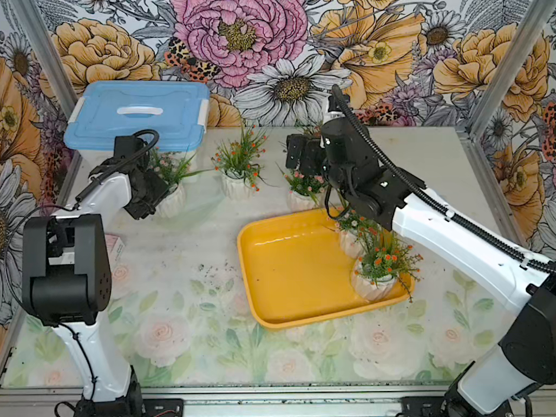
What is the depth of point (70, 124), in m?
1.005
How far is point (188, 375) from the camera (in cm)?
81.1
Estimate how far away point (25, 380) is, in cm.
80.5
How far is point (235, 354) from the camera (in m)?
0.832
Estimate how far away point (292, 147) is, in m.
0.723
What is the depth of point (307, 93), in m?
1.192
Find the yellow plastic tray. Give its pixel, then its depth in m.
(295, 270), 0.947 m
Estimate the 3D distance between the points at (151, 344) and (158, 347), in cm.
1.7
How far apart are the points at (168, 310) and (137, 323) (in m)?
0.068
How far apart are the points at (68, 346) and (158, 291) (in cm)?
35.7
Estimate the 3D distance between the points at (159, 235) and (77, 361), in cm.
44.3
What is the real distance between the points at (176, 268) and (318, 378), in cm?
38.7
